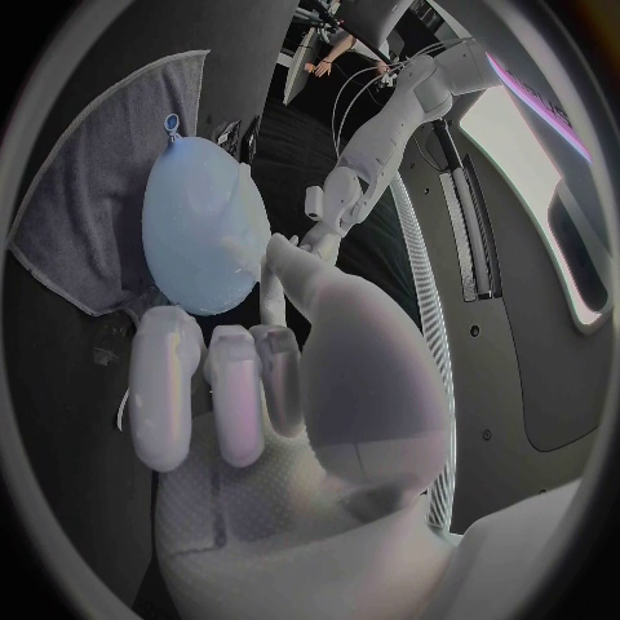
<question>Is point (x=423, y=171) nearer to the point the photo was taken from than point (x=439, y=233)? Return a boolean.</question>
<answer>false</answer>
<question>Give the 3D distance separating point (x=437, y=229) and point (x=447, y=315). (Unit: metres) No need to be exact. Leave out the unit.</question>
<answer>0.8</answer>
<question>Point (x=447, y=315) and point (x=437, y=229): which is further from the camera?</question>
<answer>point (x=437, y=229)</answer>
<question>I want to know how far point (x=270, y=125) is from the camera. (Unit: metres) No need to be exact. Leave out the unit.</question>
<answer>1.4</answer>
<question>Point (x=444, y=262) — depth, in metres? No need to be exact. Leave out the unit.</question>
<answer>1.3</answer>
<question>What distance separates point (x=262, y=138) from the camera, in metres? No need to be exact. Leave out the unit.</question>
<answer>1.2</answer>
